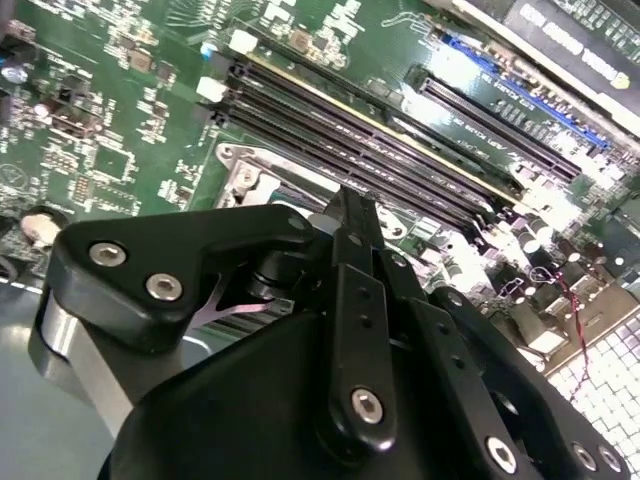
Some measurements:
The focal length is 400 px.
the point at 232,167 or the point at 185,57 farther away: point at 232,167
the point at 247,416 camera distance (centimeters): 6.1
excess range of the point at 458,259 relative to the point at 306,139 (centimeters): 4.3
